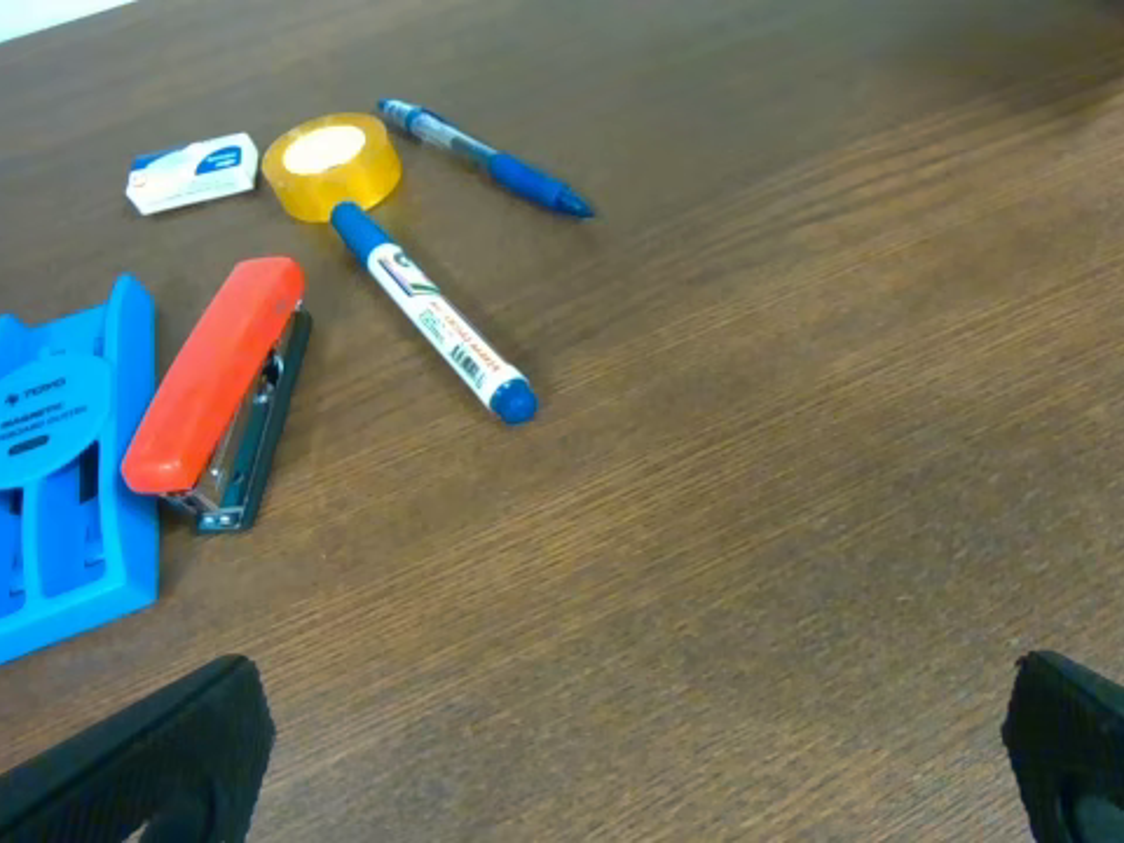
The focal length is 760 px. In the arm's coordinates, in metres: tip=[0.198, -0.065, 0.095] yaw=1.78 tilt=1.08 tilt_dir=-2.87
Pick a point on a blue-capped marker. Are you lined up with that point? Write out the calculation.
Blue-capped marker: at (497, 385)
Where the gripper would land if lowered straight down: (691, 821)
Gap right in the image ~ -0.060 m
Gap up in the image ~ 0.126 m
Image right, in the arm's axes = (cos(yaw), sin(yaw)) = (cos(1.78), sin(1.78)) = (-0.208, 0.978)
Image up, in the arm's axes = (-sin(yaw), cos(yaw)) = (-0.978, -0.208)
Move = gap right * image right + gap up * image up = -0.060 * (-0.208, 0.978) + 0.126 * (-0.978, -0.208) = (-0.111, -0.085) m
New position = tip + move = (0.198, -0.065) + (-0.111, -0.085) = (0.087, -0.150) m
Distance to move = sqrt((-0.111)**2 + (-0.085)**2) = 0.140 m
Lined up (within 0.02 m)? 0.140 >= 0.02, so no
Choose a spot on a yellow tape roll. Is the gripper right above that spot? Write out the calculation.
Yellow tape roll: at (331, 162)
Where the gripper would land if lowered straight down: (691, 821)
Gap right in the image ~ -0.146 m
Gap up in the image ~ 0.247 m
Image right, in the arm's axes = (cos(yaw), sin(yaw)) = (cos(1.78), sin(1.78)) = (-0.208, 0.978)
Image up, in the arm's axes = (-sin(yaw), cos(yaw)) = (-0.978, -0.208)
Move = gap right * image right + gap up * image up = -0.146 * (-0.208, 0.978) + 0.247 * (-0.978, -0.208) = (-0.211, -0.194) m
New position = tip + move = (0.198, -0.065) + (-0.211, -0.194) = (-0.013, -0.259) m
Distance to move = sqrt((-0.211)**2 + (-0.194)**2) = 0.287 m
Lined up (within 0.02 m)? 0.287 >= 0.02, so no
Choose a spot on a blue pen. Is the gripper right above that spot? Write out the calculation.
Blue pen: at (523, 179)
Where the gripper would land if lowered straight down: (691, 821)
Gap right in the image ~ -0.064 m
Gap up in the image ~ 0.238 m
Image right, in the arm's axes = (cos(yaw), sin(yaw)) = (cos(1.78), sin(1.78)) = (-0.208, 0.978)
Image up, in the arm's axes = (-sin(yaw), cos(yaw)) = (-0.978, -0.208)
Move = gap right * image right + gap up * image up = -0.064 * (-0.208, 0.978) + 0.238 * (-0.978, -0.208) = (-0.219, -0.112) m
New position = tip + move = (0.198, -0.065) + (-0.219, -0.112) = (-0.021, -0.177) m
Distance to move = sqrt((-0.219)**2 + (-0.112)**2) = 0.246 m
Lined up (within 0.02 m)? 0.246 >= 0.02, so no
